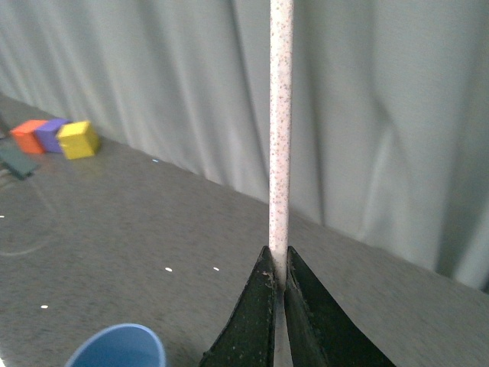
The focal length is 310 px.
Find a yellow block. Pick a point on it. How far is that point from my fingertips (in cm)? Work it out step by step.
Where the fingertips would meet: pixel (268, 255), depth ≈ 10.0 cm
Yellow block: pixel (79, 139), depth ≈ 66.7 cm
Forward = object depth − fingertip depth = 66.7 − 10.0 = 56.7 cm
Right of the fingertips ≈ -37.4 cm
Down from the fingertips ≈ -12.8 cm
Distance = √(forward² + right² + down²) = √(56.7² + (-37.4)² + (-12.8)²) = 69.1 cm
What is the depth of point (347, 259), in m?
0.405
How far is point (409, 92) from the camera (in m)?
0.262
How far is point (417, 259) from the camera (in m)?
0.384
